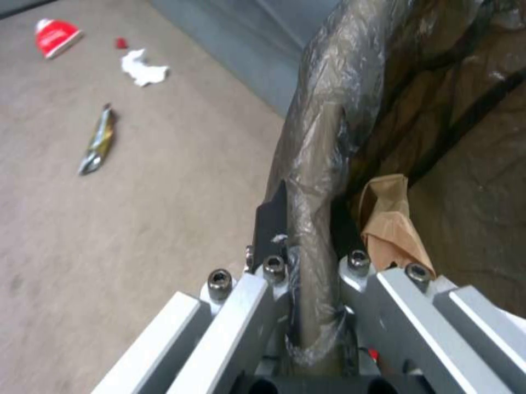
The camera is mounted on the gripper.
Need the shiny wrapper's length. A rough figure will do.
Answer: It's about 19 centimeters long.
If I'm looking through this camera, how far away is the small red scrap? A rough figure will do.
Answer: I'd say 107 centimeters.
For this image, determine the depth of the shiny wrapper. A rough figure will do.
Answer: I'd estimate 74 centimeters.
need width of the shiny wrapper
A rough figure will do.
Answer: I'd put it at 6 centimeters.
